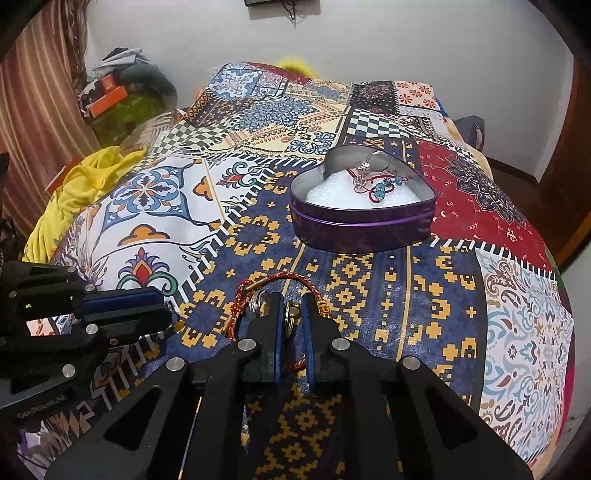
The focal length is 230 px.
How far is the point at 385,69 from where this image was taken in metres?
0.934

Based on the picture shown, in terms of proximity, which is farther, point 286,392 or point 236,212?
point 236,212

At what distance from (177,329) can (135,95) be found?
173.4 centimetres

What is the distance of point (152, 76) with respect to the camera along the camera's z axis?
1.055m

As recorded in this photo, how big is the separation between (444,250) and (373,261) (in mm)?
53

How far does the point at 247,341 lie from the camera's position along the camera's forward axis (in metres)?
0.079

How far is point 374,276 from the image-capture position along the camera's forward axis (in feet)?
0.418

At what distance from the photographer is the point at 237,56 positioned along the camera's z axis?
1.047m

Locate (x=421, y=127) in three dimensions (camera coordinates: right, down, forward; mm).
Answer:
(328, -287, 438)

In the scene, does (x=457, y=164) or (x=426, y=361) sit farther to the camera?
(x=457, y=164)

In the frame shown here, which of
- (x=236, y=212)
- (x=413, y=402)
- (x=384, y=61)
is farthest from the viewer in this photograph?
(x=384, y=61)

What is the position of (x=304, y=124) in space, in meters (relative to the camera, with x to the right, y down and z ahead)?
(0.022, -0.161, 0.277)

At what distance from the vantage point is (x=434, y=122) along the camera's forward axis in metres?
0.442

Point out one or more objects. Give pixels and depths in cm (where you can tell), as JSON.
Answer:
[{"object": "purple heart-shaped tin", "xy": [364, 221], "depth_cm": 12.6}, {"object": "yellow cloth", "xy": [85, 184]}, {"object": "patchwork bedspread", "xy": [517, 332]}, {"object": "gold ring", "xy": [291, 314]}, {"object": "metal ring", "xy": [258, 301]}]

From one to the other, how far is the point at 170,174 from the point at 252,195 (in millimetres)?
100

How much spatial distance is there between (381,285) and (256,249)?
87 millimetres

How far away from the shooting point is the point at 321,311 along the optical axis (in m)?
0.118

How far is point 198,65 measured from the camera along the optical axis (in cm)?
110.7
